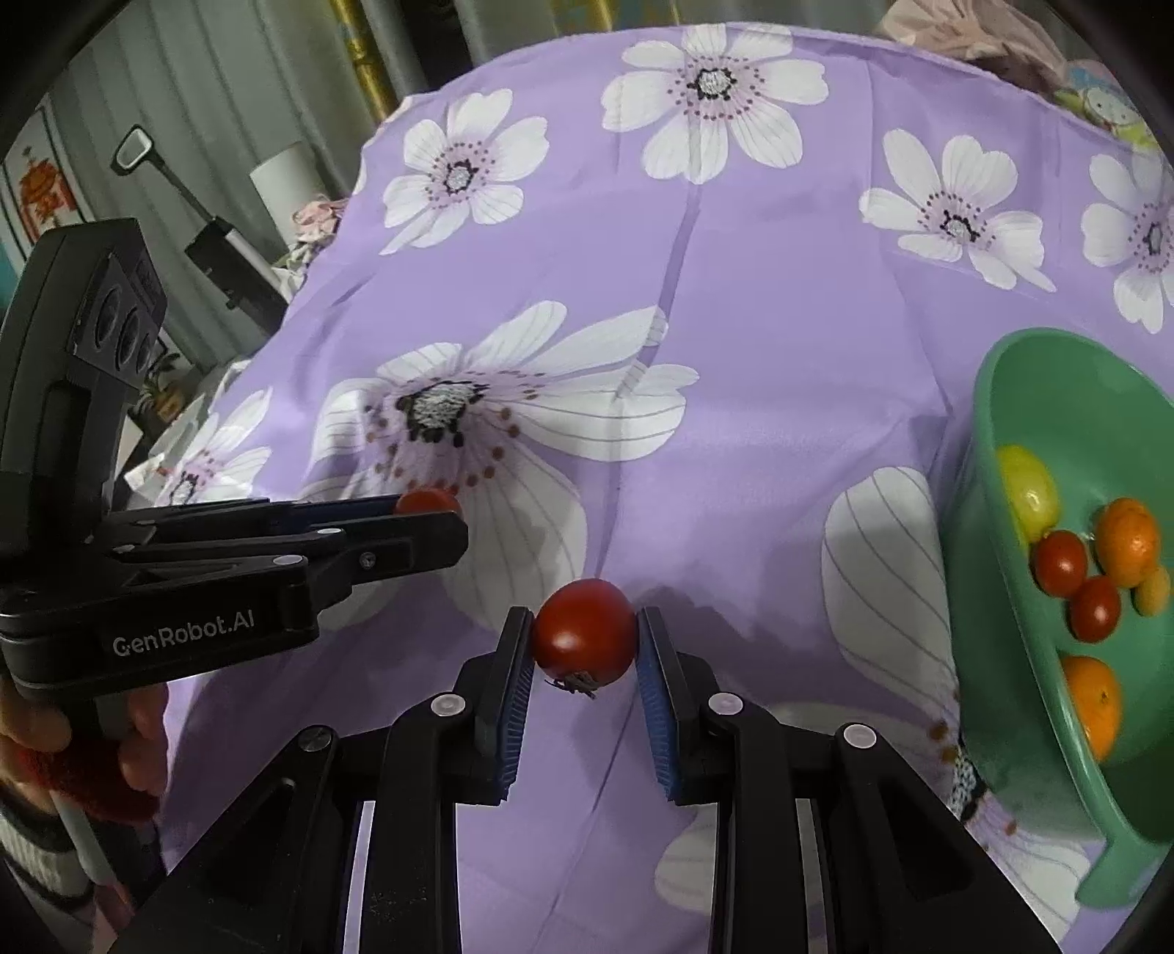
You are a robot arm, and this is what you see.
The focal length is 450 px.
Input: width of the tomato near [585, 630] in centimetres? Digits only.
Output: 2.8
Input: From where this photo was taken, how far away is the tomato near [585, 630] in centimetres? Digits only.
Output: 10.7
